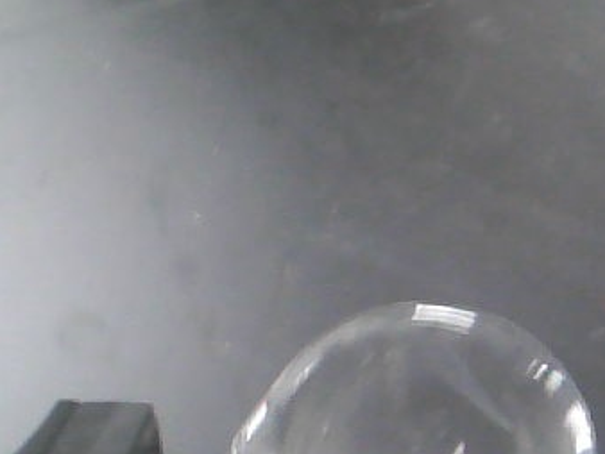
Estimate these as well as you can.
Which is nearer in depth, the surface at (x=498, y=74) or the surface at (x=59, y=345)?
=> the surface at (x=59, y=345)
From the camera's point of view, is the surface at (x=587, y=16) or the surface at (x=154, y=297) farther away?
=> the surface at (x=587, y=16)
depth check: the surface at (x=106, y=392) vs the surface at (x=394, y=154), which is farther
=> the surface at (x=394, y=154)
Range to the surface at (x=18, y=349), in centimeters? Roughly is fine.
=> 32 cm
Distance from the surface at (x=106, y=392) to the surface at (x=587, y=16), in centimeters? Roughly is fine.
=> 31 cm
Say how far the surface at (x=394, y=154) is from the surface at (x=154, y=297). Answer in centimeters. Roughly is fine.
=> 12 cm
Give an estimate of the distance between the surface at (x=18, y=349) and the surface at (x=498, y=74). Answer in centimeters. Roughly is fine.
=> 25 cm
